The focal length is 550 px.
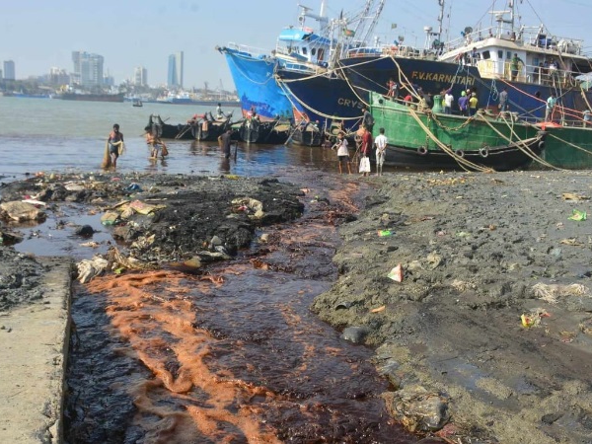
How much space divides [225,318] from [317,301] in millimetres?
979

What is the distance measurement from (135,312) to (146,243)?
101 inches

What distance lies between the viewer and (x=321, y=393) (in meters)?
4.12

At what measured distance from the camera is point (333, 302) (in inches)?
224

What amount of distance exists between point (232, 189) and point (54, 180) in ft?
15.4

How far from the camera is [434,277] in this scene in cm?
583

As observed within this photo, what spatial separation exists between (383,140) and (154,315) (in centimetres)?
1224

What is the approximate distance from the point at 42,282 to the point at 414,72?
2154cm

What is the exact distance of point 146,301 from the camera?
5.89m

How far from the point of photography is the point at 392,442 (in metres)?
3.51

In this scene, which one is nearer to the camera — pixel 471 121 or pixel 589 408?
pixel 589 408

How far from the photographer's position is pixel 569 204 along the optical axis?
9471 mm

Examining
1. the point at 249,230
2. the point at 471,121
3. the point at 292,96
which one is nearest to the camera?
the point at 249,230

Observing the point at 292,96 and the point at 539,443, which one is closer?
the point at 539,443

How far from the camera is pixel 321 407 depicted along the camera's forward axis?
12.8 ft

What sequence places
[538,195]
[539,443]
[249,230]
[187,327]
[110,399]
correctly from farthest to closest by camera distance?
[538,195]
[249,230]
[187,327]
[110,399]
[539,443]

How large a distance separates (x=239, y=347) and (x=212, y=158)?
57.1 ft

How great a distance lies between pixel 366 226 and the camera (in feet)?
30.0

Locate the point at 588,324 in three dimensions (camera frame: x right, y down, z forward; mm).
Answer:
(2459, 858, 4574)

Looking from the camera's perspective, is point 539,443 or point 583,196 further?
point 583,196

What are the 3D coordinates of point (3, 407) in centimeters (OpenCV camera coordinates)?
(-163, 103, 307)

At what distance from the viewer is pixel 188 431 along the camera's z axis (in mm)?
3598

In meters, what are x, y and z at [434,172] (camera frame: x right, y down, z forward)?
(4.95, -1.78, 19.52)
